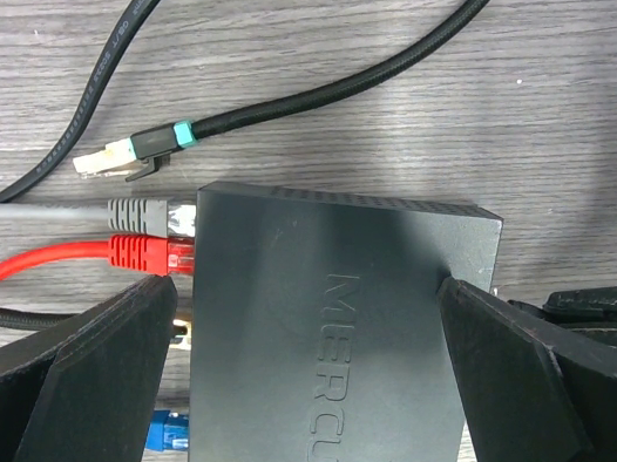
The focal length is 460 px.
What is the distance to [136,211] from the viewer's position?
16.5 cm

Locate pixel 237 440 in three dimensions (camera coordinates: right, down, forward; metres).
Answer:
(-0.025, 0.075, 0.164)

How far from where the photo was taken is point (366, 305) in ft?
0.501

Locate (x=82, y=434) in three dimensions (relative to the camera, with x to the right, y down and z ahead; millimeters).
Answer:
(-45, 41, 91)

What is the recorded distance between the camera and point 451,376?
15.7 cm

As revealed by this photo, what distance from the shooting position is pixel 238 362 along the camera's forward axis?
0.516 feet

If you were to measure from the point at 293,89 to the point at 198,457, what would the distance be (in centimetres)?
13.6

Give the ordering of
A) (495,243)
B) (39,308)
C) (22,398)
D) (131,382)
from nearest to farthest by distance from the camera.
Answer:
(22,398)
(131,382)
(495,243)
(39,308)

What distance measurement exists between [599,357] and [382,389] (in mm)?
88

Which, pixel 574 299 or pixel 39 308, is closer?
pixel 574 299

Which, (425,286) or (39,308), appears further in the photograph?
(39,308)

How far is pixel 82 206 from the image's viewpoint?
17.3 cm

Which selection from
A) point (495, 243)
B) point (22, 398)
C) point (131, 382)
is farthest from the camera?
point (495, 243)

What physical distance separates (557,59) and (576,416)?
0.131 meters

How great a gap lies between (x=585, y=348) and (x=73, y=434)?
99 mm

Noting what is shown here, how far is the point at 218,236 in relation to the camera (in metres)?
0.149

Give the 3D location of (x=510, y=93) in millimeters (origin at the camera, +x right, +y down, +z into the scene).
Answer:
(72, -49, 161)

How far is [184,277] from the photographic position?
178 mm

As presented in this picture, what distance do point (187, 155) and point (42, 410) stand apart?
0.108m

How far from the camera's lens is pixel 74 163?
15.9cm

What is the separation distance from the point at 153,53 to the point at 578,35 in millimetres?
148

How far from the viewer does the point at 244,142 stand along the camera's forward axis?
0.549 ft

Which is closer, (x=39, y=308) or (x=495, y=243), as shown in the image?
(x=495, y=243)
